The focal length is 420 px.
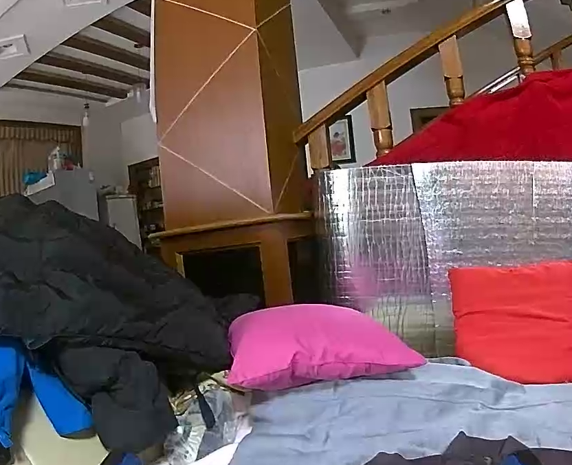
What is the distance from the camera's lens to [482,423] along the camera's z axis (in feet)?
2.171

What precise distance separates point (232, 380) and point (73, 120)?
4.728 m

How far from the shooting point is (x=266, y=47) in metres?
1.189

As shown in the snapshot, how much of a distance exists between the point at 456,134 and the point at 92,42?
11.308 feet

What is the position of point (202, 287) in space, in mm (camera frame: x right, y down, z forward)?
(-251, 158, 1244)

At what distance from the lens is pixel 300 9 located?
320.1cm

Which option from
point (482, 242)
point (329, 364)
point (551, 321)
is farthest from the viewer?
point (482, 242)

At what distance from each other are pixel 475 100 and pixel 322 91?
3.583 m

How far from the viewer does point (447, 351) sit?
1.186m

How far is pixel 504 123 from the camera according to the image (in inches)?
43.09

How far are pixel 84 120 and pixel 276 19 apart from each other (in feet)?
13.555

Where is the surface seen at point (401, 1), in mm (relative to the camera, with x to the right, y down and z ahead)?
(994, -2231, 3433)

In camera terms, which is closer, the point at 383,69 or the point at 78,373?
the point at 78,373

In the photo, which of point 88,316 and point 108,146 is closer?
point 88,316

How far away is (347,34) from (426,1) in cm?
84.9

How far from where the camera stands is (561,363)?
2.780 ft

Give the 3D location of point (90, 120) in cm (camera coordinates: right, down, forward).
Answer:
(-236.7, -148.2, 467.8)

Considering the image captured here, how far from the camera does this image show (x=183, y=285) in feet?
2.990

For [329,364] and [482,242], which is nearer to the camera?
[329,364]

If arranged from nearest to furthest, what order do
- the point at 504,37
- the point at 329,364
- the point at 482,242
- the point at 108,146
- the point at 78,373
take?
the point at 78,373, the point at 329,364, the point at 482,242, the point at 504,37, the point at 108,146

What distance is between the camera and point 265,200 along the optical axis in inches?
45.34

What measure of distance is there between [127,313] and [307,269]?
0.685 m

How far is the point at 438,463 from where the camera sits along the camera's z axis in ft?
1.765
